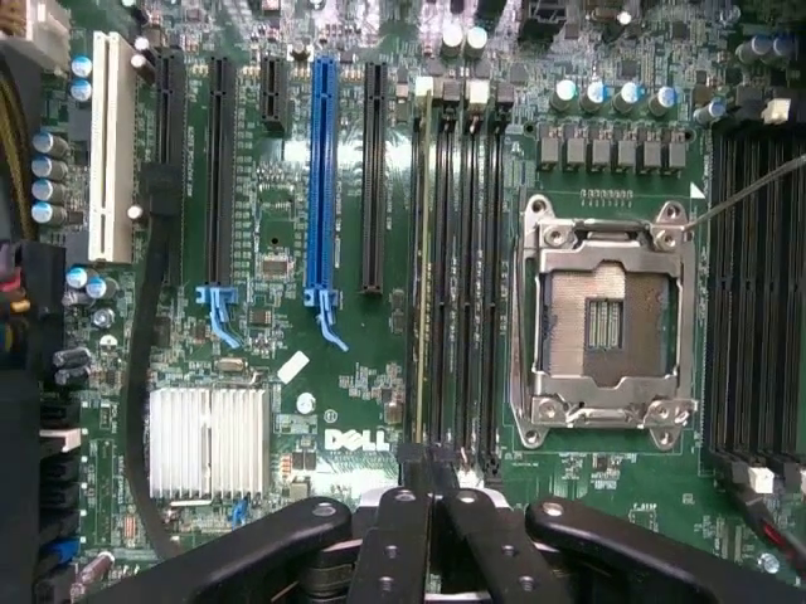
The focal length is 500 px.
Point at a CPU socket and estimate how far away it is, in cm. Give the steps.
Location: (606, 336)
Edge pixels: (602, 428), (606, 221)
Apparent size = sqrt((606 - 602)^2 + (428 - 221)^2) = 207 px
Physical size: about 8.4 cm
Distance = focal length * physical size / apparent size = 500 * 8.4 / 207 = 20.3 cm
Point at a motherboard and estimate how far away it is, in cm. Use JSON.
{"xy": [435, 235], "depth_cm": 20.1}
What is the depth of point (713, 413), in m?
0.201
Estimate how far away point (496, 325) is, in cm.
20.2
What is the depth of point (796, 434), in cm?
20.4
